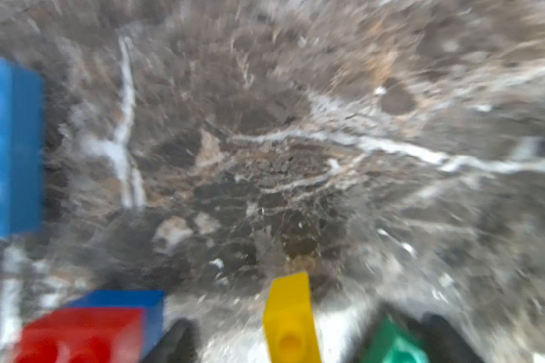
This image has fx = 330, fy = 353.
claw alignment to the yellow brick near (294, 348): 0cm left and 1cm down
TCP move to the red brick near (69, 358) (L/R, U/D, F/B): 7cm left, 1cm down and 0cm forward
